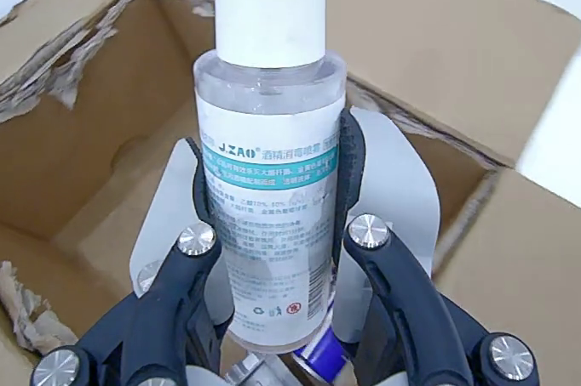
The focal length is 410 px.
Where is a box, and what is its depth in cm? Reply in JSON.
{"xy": [49, 172], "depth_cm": 35.0}
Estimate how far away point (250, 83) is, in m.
0.095
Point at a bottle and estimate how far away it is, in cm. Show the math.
Location: (270, 96)
Edges: (198, 106), (344, 94)
Span in pixels = √((344 − 198)² + (106 − 94)²) = 146 px
True span ≈ 3.6 cm
Distance = focal length × true span / span in pixels = 410 × 3.6 / 146 = 10.1 cm
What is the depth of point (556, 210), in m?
0.218
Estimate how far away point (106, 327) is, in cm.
7.7
